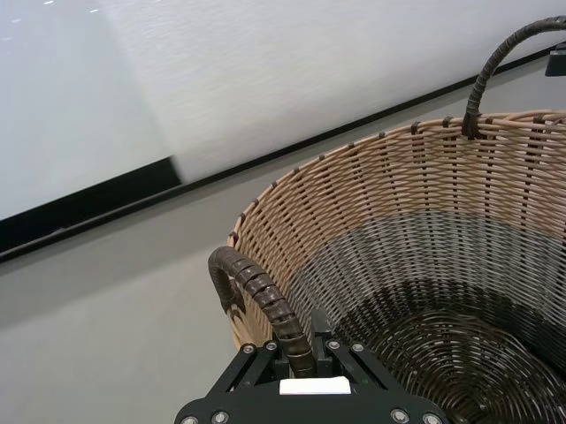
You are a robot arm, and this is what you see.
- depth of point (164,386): 21.7 in
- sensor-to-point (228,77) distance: 17.7 in
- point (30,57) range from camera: 13.8 in
